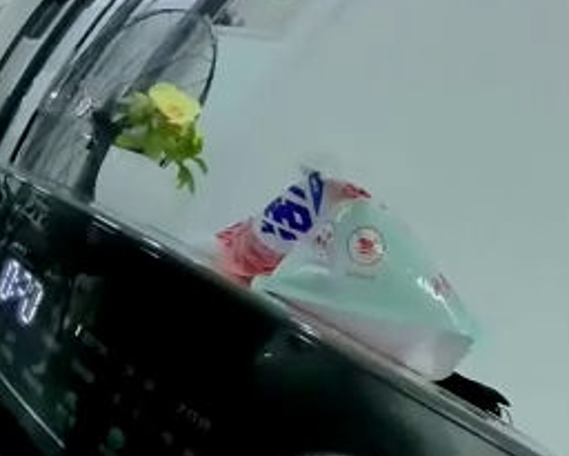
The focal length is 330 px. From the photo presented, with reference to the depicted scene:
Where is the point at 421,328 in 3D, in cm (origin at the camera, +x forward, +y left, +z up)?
(20.7, -9.1, -6.2)

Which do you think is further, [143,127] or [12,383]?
[143,127]

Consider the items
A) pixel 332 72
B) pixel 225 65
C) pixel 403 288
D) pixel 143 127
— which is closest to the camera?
pixel 403 288

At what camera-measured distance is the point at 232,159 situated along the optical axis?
1.150 meters

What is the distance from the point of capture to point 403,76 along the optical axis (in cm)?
106.8

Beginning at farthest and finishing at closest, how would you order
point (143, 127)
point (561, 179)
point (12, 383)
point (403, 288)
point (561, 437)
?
point (561, 179)
point (561, 437)
point (143, 127)
point (403, 288)
point (12, 383)

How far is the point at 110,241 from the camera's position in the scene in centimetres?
14.0

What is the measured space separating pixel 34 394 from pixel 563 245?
105.2cm

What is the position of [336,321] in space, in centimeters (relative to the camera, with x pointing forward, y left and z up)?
(21.7, -3.5, -6.0)

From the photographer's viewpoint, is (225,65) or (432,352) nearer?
(432,352)

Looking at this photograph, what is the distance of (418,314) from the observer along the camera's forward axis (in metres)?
0.205

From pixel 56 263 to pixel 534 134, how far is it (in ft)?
3.727

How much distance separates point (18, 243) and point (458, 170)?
3.211 ft

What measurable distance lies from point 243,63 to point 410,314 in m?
1.317

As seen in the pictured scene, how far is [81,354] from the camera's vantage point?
12.2 centimetres

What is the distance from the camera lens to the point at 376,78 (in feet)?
3.587

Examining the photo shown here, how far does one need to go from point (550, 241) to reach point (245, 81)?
1.098 metres

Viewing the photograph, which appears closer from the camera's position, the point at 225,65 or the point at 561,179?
the point at 561,179

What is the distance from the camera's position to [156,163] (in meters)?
0.389

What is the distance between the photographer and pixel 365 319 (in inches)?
8.30

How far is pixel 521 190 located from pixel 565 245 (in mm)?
191

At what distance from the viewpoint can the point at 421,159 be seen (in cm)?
95.1

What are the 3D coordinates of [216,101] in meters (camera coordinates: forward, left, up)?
(1.281, 0.242, 0.464)
